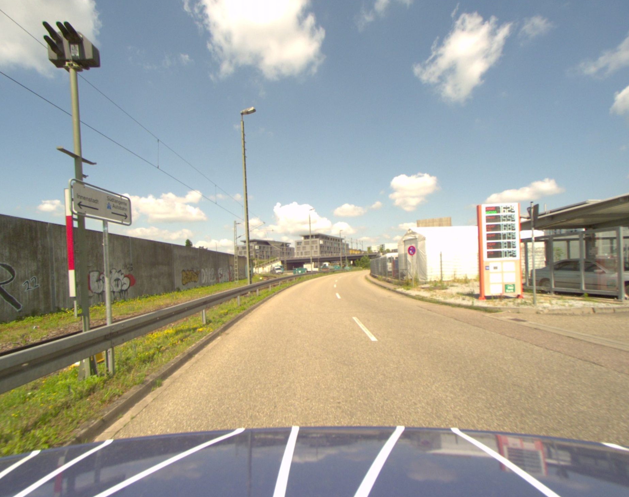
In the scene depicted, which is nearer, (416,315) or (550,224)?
(416,315)

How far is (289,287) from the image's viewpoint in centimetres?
2388

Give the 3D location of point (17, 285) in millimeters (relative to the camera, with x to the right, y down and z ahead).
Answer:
(-11454, 1427, 11191)

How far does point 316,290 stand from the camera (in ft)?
73.4

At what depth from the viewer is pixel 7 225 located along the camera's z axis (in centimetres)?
1105

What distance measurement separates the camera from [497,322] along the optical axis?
884cm

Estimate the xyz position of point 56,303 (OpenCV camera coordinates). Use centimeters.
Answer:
(-1146, 244, 1292)

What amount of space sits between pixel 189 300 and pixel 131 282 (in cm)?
370

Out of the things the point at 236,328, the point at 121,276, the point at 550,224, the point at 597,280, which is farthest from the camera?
the point at 121,276

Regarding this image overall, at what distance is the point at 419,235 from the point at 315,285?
10.2m

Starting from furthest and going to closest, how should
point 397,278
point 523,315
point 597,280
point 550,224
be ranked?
point 397,278
point 550,224
point 597,280
point 523,315

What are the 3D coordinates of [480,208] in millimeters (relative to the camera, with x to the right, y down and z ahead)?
(6103, -1424, 12040)

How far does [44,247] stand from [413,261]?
2119cm

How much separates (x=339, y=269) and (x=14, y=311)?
205ft

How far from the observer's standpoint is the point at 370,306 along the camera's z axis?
12.8 m

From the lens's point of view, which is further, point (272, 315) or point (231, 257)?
point (231, 257)

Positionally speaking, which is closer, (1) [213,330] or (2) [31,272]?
(1) [213,330]

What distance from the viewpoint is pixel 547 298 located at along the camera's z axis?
40.9 feet

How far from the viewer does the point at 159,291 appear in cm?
2206

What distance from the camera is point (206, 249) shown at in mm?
32756

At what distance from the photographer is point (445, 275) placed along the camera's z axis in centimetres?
2065

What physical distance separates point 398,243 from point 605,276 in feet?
47.4

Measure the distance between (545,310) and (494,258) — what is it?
279 centimetres
